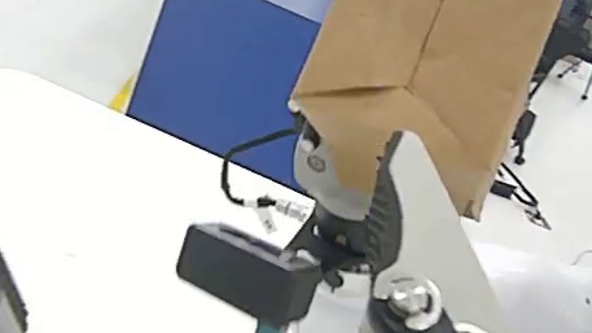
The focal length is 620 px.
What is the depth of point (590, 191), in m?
3.483
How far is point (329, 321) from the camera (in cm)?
40.4
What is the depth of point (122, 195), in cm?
70.8
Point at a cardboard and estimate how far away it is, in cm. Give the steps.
Location: (433, 34)
Endpoints: (320, 31), (525, 104)
Apparent size = √((525 - 320)² + (104 - 31)²) = 218 px
Physical size ≈ 8.2 cm
Depth = focal length · physical size / apparent size = 620 · 8.2 / 218 = 23.3 cm
